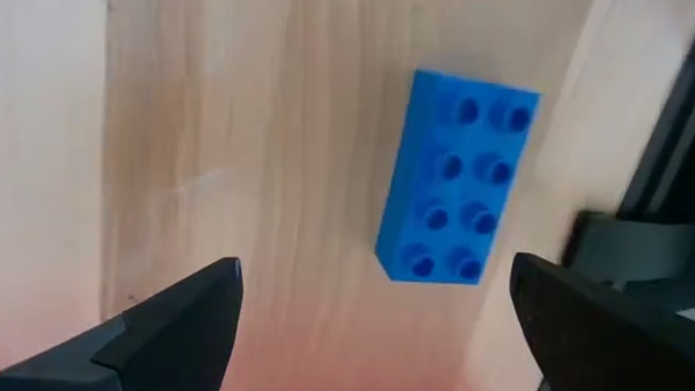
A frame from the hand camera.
(1) Depth reading at the surface at column 305, row 19? [inches]
Solution: 4.9
(2) How far is the blue block seen at column 455, row 177 from where the picture was taken? [inches]
Solution: 5.0
(3) How far back from the lens is the surface at column 653, row 157? [inches]
Solution: 6.7
(4) Give me the depth of the surface at column 543, row 104. [inches]
Solution: 5.9
(5) Give the depth of the surface at column 394, row 271 relative to the camera. [inches]
Solution: 5.5
(6) how far away is the surface at column 202, row 294 from the camera in this shot
[inches]
Solution: 3.2
